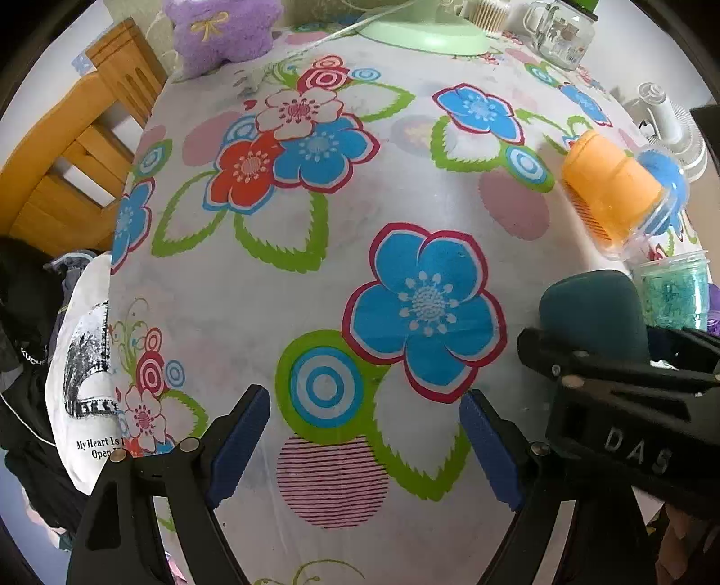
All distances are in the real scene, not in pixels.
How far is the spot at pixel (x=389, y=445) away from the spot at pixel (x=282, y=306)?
The segment joining the spot at pixel (x=389, y=445) and the spot at pixel (x=282, y=306) has a length of 9.0 cm.
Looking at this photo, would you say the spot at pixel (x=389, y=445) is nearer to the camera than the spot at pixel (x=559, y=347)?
No
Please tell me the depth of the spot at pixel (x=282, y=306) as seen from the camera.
Measured from the camera, the spot at pixel (x=282, y=306) is 14.1 cm away.
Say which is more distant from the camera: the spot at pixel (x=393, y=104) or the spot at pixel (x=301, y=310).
Seen from the camera, of the spot at pixel (x=393, y=104) and the spot at pixel (x=301, y=310) the further one is the spot at pixel (x=393, y=104).
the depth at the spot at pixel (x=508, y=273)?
Relative to the camera, the spot at pixel (x=508, y=273) sits at a depth of 14.3 cm.
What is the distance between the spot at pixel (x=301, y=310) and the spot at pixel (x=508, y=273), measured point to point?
The straight-line distance between the spot at pixel (x=301, y=310) and the spot at pixel (x=508, y=273) is 11.8 cm.
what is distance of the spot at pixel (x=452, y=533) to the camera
From where the picture was taken, the spot at pixel (x=452, y=533) is about 11.5 cm away.
